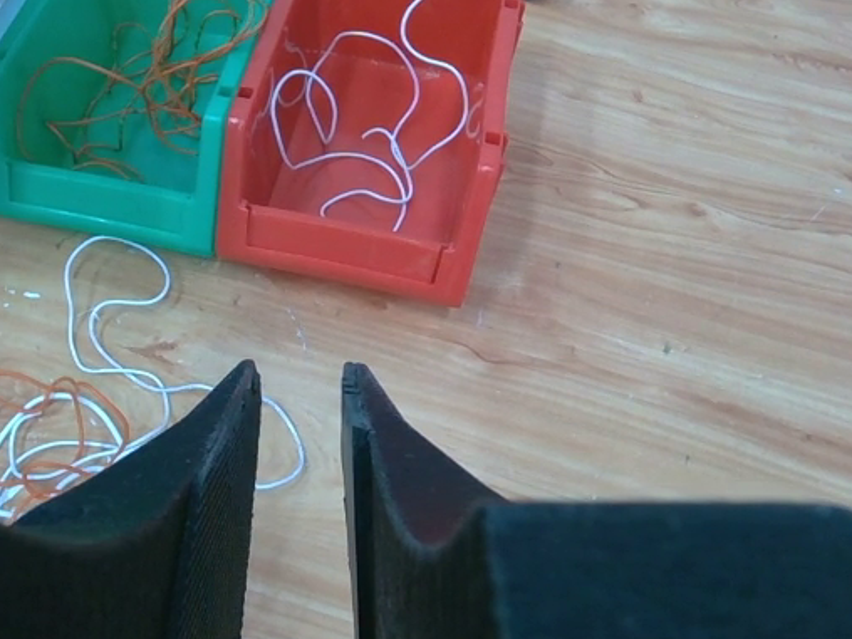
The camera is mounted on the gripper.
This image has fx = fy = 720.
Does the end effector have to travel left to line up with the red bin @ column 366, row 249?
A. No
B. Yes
A.
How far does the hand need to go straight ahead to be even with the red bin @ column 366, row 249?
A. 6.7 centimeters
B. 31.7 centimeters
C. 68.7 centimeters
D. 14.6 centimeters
D.
